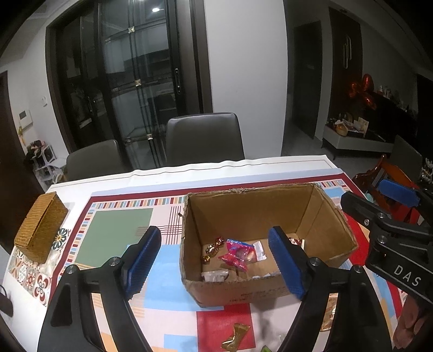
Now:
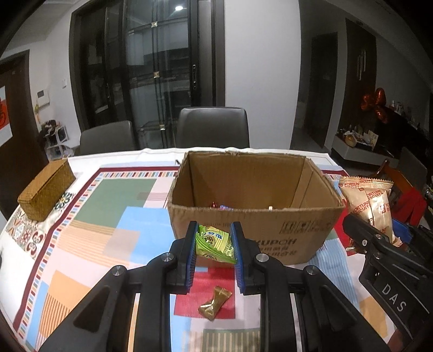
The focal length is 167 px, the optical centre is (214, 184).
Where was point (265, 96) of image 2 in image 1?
[253, 94]
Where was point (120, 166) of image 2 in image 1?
[112, 194]
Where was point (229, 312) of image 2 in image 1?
[249, 342]
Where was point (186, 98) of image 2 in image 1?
[170, 101]
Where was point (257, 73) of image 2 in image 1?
[244, 71]
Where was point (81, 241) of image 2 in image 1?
hidden
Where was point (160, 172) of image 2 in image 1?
[156, 199]
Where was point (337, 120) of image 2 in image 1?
[326, 109]
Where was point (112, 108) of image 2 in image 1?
[95, 121]
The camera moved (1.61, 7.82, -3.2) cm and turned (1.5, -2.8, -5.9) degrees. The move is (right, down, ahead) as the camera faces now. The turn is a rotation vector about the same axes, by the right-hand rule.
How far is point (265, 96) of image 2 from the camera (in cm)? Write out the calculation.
Same point in image 1: (253, 94)
Lens distortion: too large to triangulate
Depth ≈ 112.7 cm
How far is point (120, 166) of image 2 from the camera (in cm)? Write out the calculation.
Same point in image 1: (112, 194)
Lens distortion: too large to triangulate
Depth ≈ 56.3 cm
